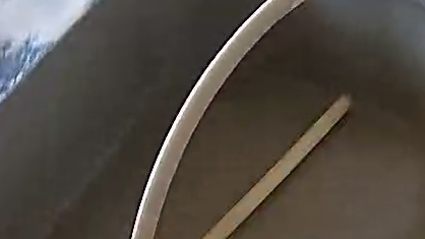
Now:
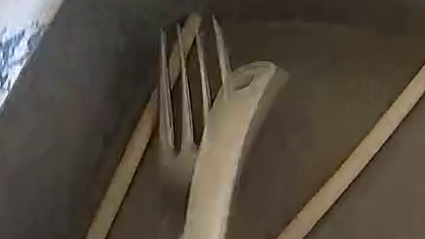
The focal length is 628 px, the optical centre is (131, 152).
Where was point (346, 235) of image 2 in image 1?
out of view
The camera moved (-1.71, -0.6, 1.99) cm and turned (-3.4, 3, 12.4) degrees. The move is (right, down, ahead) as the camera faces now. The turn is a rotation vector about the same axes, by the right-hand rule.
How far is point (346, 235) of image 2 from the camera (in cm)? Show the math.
Match in image 1: out of view, so can't triangulate
Estimated depth ≈ 16.6 cm
